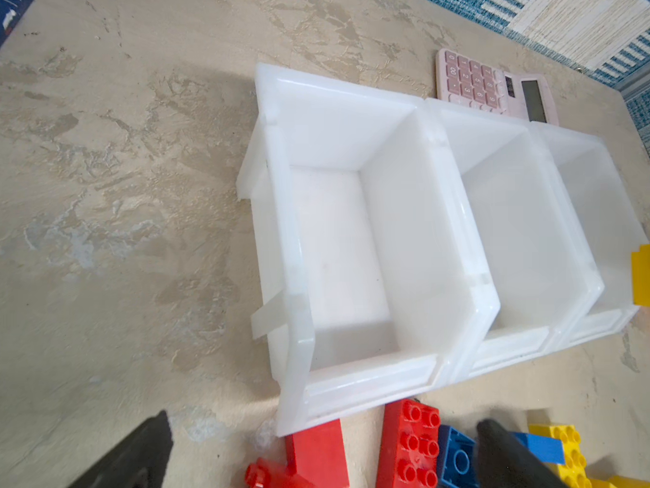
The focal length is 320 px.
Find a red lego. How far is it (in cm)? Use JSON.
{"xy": [408, 480], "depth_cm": 19.8}
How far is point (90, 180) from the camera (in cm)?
19.8
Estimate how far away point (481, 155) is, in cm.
29.4
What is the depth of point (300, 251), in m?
0.15
